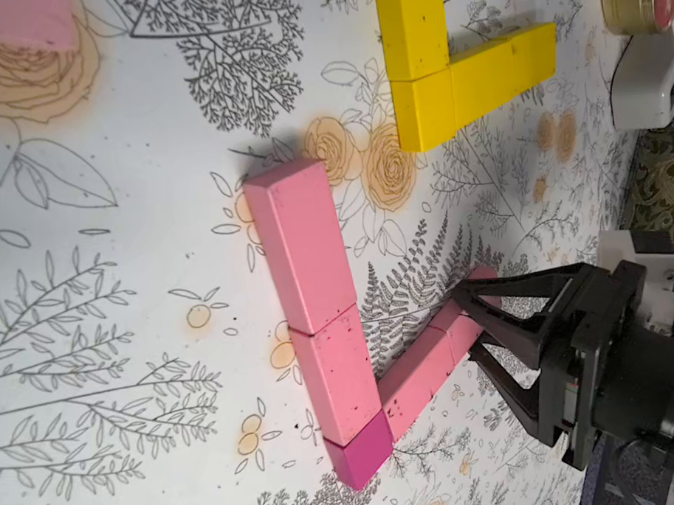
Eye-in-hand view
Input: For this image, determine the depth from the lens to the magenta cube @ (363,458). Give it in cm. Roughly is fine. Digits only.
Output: 24
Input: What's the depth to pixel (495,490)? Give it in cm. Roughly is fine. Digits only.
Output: 40
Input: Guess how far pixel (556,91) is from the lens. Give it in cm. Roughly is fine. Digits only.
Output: 36
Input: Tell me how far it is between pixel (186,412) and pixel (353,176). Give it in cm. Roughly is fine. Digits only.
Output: 11
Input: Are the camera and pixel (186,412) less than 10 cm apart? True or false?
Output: False
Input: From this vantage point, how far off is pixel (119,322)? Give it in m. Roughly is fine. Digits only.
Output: 0.17
